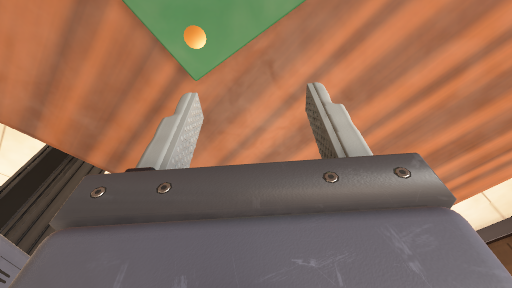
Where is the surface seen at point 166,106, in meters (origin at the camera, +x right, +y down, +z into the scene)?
(-0.099, -0.041, 0.266)

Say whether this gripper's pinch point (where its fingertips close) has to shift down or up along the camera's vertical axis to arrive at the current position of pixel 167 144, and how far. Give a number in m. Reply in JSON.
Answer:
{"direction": "down", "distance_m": 0.029}

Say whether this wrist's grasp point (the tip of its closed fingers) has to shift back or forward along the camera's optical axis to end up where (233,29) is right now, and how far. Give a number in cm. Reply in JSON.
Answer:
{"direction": "forward", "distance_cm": 5.1}

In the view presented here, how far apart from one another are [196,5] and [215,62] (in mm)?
49

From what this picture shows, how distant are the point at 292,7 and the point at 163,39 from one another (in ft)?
0.382

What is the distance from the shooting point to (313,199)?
6.6 centimetres

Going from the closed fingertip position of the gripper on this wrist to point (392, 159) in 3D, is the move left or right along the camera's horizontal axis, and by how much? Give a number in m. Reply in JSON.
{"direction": "right", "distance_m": 0.045}

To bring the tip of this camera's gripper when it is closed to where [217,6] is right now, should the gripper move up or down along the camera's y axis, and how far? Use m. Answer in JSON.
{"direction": "up", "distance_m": 0.086}

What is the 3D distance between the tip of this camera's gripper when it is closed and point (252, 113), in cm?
11.2

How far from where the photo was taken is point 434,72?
244 millimetres

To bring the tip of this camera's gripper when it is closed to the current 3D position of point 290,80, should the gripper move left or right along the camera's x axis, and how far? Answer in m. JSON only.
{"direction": "right", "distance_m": 0.038}

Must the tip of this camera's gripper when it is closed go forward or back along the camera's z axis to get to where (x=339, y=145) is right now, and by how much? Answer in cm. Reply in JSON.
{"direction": "back", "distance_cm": 5.8}

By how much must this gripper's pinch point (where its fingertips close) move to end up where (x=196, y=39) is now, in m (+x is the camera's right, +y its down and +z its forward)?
(-0.051, -0.065, 0.055)

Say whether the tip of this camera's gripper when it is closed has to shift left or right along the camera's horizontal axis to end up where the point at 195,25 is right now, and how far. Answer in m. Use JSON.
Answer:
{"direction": "left", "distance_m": 0.051}

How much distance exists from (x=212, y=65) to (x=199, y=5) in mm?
51

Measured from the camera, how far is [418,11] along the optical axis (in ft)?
0.690

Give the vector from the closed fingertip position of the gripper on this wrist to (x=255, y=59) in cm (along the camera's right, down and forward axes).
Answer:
(0.2, -5.4, 7.4)

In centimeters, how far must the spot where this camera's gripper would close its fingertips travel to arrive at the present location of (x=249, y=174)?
9.4

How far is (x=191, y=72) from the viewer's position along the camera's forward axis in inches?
9.31

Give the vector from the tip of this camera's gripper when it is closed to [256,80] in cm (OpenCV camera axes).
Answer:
(0.3, -3.7, 8.7)
